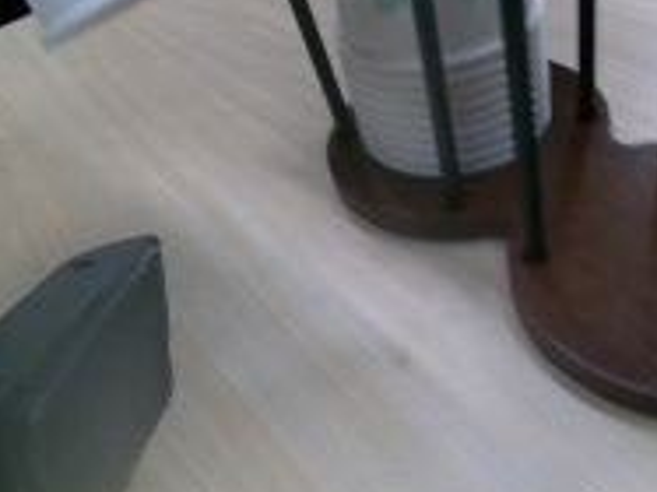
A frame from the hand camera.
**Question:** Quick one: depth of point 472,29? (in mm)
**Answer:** ~229 millimeters

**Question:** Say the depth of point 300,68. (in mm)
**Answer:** ~375 millimeters

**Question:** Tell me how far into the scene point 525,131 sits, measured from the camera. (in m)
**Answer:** ~0.197 meters

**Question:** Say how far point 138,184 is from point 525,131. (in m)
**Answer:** ~0.187 meters

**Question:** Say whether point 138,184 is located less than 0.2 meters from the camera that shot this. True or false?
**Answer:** false

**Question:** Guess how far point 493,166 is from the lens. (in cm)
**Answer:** ~26.1 centimeters

